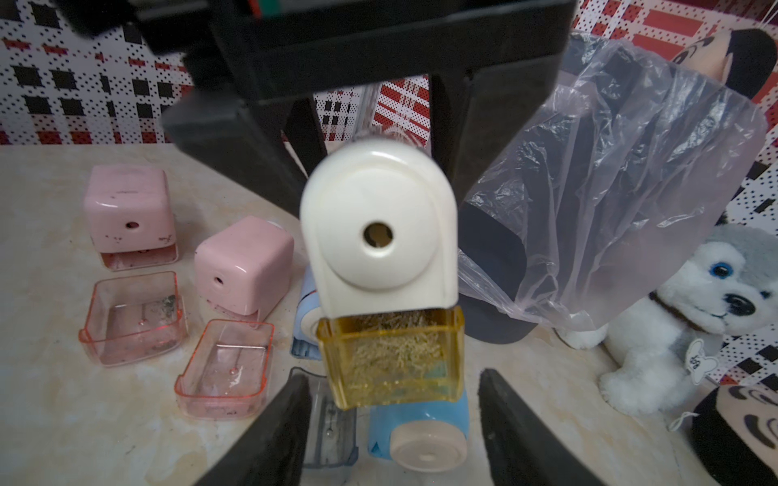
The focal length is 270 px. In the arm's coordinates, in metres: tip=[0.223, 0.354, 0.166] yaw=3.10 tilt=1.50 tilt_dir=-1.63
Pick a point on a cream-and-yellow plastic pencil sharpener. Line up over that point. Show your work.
Cream-and-yellow plastic pencil sharpener: pixel (378, 236)
Where the gripper would land: (393, 394)
Offset right in the image ≈ -0.020 m
Offset up in the image ≈ 0.011 m
Image right, in the arm's axes = (cos(yaw), sin(yaw)) = (cos(3.10), sin(3.10)) = (-0.999, 0.042)
Image up, in the arm's axes = (-sin(yaw), cos(yaw)) = (-0.042, -0.999)
Move = offset right × image right + offset up × image up = -0.020 × (-0.999, 0.042) + 0.011 × (-0.042, -0.999) = (0.020, -0.012) m
Target = tip + move = (0.223, 0.354) + (0.020, -0.012) = (0.243, 0.342) m
Length of the move = √(0.020² + (-0.012)²) = 0.023 m
Lined up already (within 0.02 m)? 0.023 ≥ 0.02, so no
